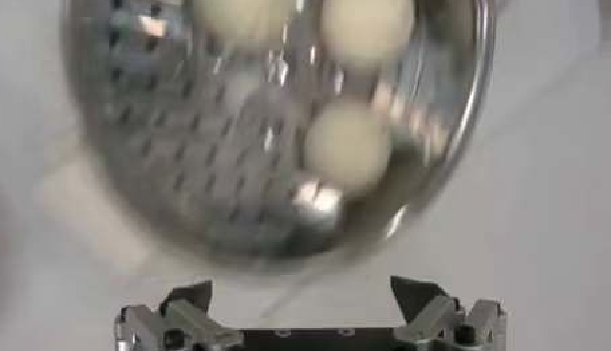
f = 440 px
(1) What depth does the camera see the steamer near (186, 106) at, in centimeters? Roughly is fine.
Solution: It's roughly 32 cm from the lens.
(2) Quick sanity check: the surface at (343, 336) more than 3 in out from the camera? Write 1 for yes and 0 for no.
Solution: 1
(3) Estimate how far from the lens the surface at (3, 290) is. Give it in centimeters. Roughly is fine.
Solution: Roughly 42 cm from the viewpoint.
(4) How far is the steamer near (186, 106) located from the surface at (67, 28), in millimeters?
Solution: approx 113 mm
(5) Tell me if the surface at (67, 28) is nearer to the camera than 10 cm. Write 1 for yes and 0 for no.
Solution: 0
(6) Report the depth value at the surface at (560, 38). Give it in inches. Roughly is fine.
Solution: It's 28 in away.
